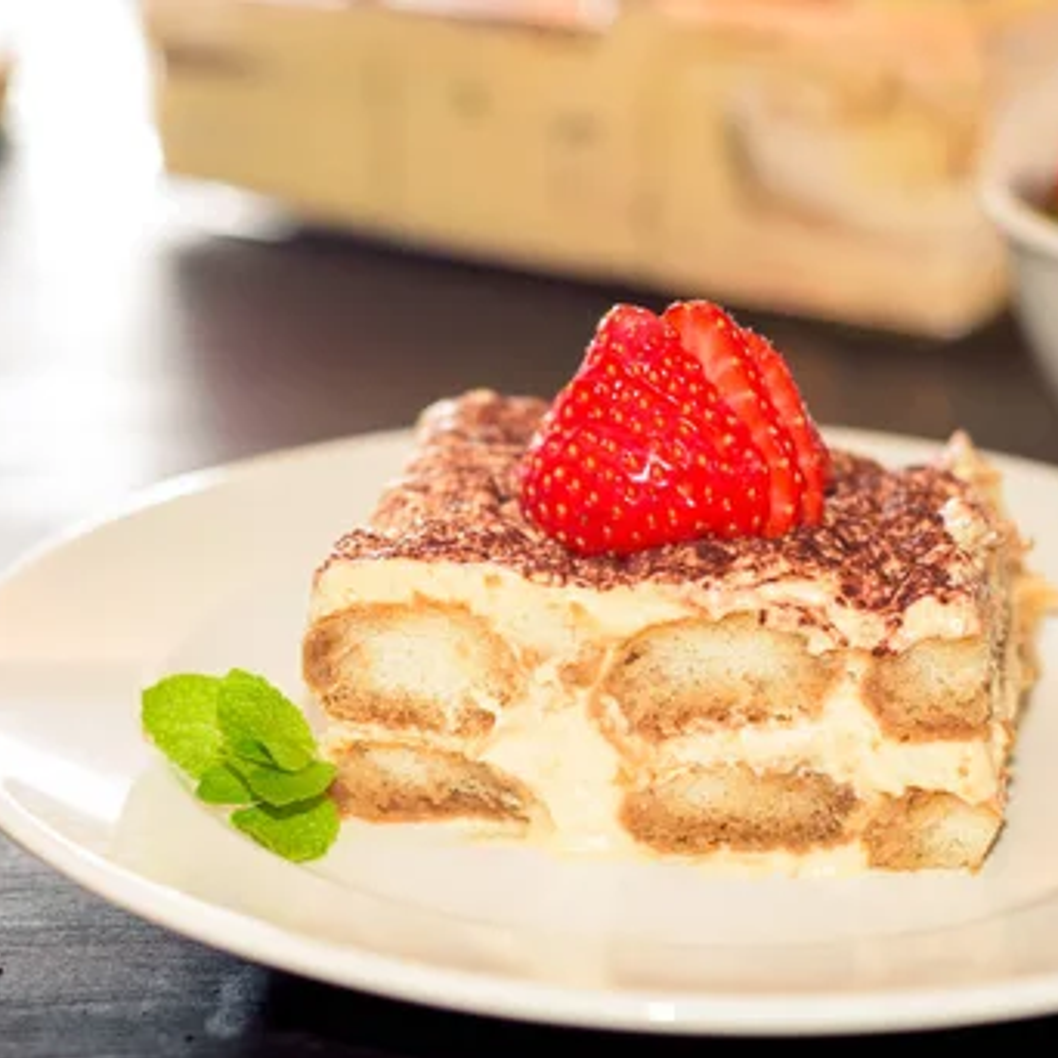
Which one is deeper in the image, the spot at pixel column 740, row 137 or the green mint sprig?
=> The spot at pixel column 740, row 137.
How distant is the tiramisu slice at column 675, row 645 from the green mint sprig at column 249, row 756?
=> 5 cm.
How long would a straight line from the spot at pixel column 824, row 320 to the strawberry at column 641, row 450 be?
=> 20 cm.
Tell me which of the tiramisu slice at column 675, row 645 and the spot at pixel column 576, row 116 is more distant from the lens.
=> The spot at pixel column 576, row 116.
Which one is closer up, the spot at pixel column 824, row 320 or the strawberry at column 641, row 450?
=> The strawberry at column 641, row 450.
